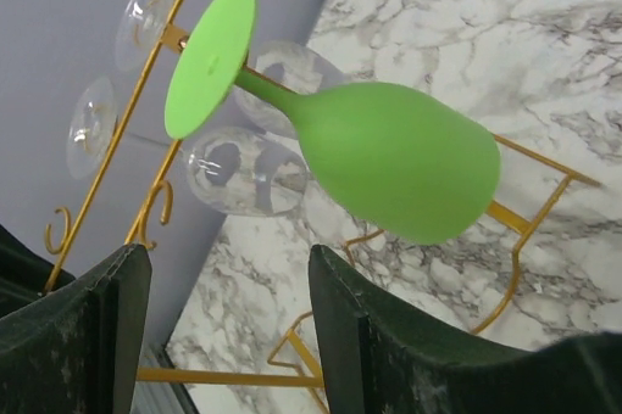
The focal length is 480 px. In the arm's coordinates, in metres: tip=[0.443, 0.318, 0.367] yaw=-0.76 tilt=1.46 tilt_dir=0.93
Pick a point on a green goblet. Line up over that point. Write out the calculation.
Green goblet: pixel (410, 166)
Spot straight below the gripper: (607, 374)
Offset right in the image ≈ 0.014 m (as if seen from straight overhead; perspective puts the point's pixel left of the landing spot)
Offset up in the image ≈ 0.068 m
Image right, in the arm's axes = (cos(yaw), sin(yaw)) = (cos(-0.76), sin(-0.76)) = (0.725, -0.689)
Image up, in the arm's axes = (-sin(yaw), cos(yaw)) = (0.689, 0.725)
Move = offset right × image right + offset up × image up = 0.014 × (0.725, -0.689) + 0.068 × (0.689, 0.725) = (0.057, 0.040) m
Goal = tip + move = (0.443, 0.318) + (0.057, 0.040) = (0.500, 0.358) m
Length of the move = √(0.057² + 0.040²) = 0.070 m
Lined up to begin with (within 0.02 m)? 0.070 ≥ 0.02, so no
